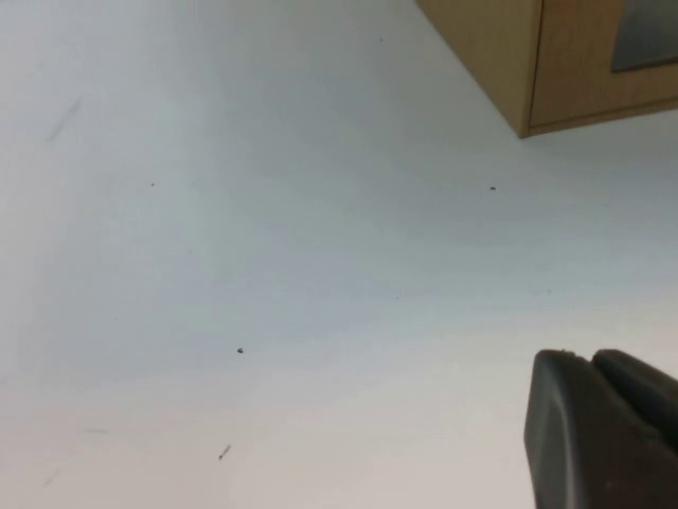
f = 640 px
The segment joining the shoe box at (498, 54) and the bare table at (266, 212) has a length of 17.6 centimetres.
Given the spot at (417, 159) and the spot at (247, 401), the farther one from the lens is the spot at (417, 159).
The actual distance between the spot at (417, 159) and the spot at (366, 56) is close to 15.7 centimetres.
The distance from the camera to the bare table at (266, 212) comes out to 37.8 centimetres.
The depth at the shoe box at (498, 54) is 40.5 centimetres.
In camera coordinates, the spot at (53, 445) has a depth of 27.2 centimetres.
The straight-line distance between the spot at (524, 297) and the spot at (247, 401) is 13.6 centimetres.
